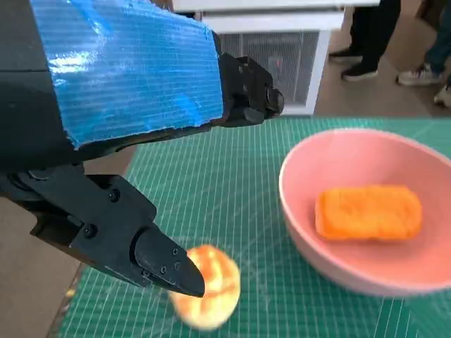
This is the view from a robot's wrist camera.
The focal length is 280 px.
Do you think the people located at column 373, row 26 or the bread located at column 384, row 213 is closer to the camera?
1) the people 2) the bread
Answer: 2) the bread
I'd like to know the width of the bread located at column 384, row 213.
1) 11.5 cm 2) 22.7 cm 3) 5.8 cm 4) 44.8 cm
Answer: 3) 5.8 cm
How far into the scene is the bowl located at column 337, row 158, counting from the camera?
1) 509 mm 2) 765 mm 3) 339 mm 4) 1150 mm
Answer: 3) 339 mm
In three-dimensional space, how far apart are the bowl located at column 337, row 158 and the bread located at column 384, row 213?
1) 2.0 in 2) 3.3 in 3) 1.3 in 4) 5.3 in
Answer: 2) 3.3 in
